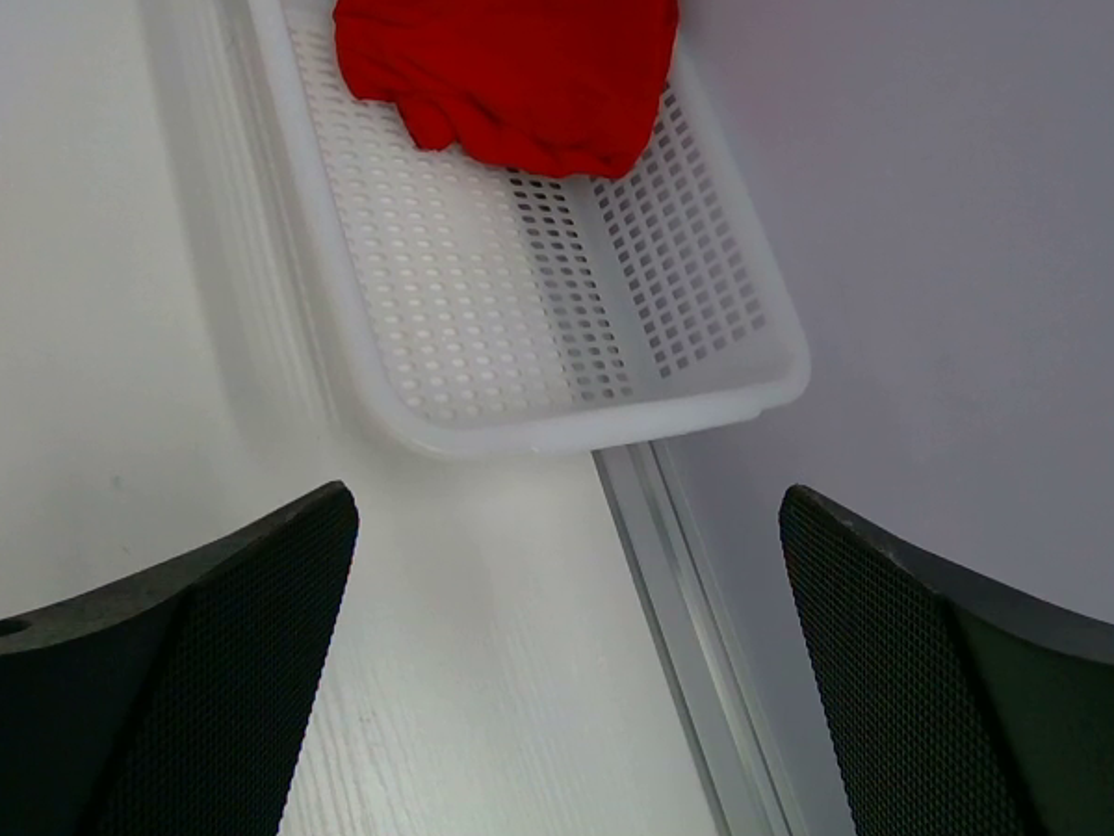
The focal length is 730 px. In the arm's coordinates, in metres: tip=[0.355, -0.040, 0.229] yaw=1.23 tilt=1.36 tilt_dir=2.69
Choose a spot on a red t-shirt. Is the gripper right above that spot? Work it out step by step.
Red t-shirt: at (509, 54)
Going straight down, the gripper lands at: (339, 646)
Offset right in the picture ~ 0.036 m
Offset up in the picture ~ 0.338 m
Picture right, in the arm's axes = (cos(yaw), sin(yaw)) = (cos(1.23), sin(1.23)) = (0.334, 0.942)
Picture up, in the arm's axes = (-sin(yaw), cos(yaw)) = (-0.942, 0.334)
Move = offset right * picture right + offset up * picture up = 0.036 * (0.334, 0.942) + 0.338 * (-0.942, 0.334) = (-0.306, 0.147) m
New position = tip + move = (0.355, -0.040) + (-0.306, 0.147) = (0.049, 0.107) m
Length of the move = sqrt((-0.306)**2 + 0.147**2) = 0.339 m
Lined up (within 0.02 m)? 0.339 >= 0.02, so no
